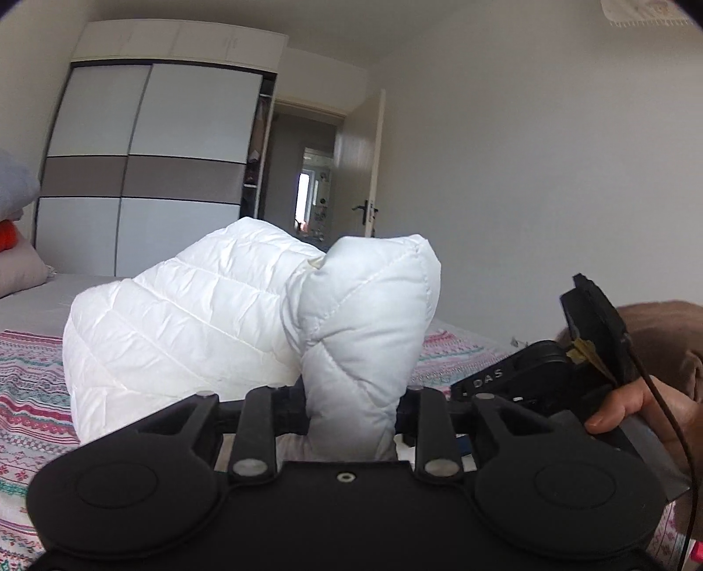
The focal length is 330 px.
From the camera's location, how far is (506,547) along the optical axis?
3.6 centimetres

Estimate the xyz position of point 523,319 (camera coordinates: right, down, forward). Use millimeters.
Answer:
(840, 107, 1367)

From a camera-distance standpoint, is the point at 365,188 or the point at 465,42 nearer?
the point at 465,42

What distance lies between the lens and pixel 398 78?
219.5 centimetres

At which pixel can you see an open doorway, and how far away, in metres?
[308,193], 4.428 metres

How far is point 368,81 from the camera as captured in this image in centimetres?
258.7

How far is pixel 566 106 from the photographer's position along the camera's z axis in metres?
1.074

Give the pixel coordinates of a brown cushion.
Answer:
(659, 334)

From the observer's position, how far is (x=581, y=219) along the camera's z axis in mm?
1102

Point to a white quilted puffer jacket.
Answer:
(185, 316)

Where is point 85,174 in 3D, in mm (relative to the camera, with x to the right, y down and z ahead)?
(-1792, -845, 1590)

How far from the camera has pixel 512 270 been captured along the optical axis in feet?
4.661

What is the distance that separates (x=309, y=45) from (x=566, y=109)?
7.747 feet

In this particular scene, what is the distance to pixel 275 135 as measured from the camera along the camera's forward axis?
3.680m

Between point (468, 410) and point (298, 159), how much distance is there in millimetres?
4264

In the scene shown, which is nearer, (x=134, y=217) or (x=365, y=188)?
(x=134, y=217)

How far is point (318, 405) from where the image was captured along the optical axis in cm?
10.8

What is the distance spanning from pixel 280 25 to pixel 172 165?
158.5 centimetres

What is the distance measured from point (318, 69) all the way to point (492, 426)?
328.9 centimetres
